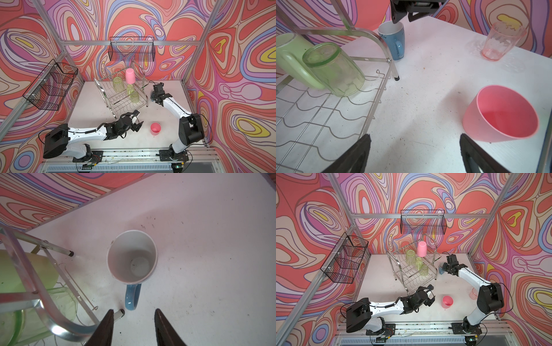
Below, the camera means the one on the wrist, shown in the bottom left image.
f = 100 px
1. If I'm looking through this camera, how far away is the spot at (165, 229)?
Roughly 254 mm.
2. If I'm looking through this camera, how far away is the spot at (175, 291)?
Roughly 216 mm.
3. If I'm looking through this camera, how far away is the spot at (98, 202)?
Roughly 333 mm.
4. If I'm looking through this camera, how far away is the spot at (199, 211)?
Roughly 244 mm.
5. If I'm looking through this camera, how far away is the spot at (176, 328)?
Roughly 200 mm.
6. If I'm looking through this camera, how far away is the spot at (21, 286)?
Roughly 123 mm.
